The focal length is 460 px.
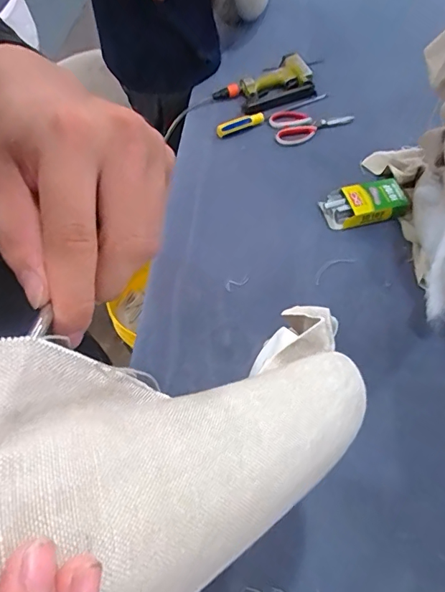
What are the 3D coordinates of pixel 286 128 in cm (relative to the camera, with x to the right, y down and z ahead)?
(14.5, -38.2, 104.3)

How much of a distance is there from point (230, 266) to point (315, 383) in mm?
581

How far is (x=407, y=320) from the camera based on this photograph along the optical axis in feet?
2.52

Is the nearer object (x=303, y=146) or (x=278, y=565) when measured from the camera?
(x=278, y=565)

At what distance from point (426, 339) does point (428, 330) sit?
0.050 ft

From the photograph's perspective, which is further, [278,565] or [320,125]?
[320,125]

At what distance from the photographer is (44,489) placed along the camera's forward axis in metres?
0.14

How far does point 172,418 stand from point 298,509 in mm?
498

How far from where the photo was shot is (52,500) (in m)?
0.14

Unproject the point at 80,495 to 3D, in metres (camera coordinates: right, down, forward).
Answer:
(-0.046, 0.065, 0.149)

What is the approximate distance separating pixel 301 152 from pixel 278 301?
0.41 meters

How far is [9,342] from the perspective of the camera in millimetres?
172

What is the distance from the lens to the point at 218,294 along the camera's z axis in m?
0.81

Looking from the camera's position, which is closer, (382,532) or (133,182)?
(133,182)

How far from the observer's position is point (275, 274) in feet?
2.75

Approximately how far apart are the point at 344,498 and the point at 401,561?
0.10m

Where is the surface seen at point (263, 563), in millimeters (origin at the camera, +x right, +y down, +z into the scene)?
(52, 343, 586)

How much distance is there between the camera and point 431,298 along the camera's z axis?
0.71 m

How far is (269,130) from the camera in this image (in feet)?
3.43

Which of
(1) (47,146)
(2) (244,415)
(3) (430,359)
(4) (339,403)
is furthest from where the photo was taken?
(3) (430,359)

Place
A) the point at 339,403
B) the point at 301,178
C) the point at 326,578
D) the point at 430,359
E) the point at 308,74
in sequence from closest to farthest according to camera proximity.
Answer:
the point at 339,403, the point at 326,578, the point at 430,359, the point at 301,178, the point at 308,74

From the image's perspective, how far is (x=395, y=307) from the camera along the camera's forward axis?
78.3 cm

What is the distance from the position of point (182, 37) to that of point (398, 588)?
108.7 cm
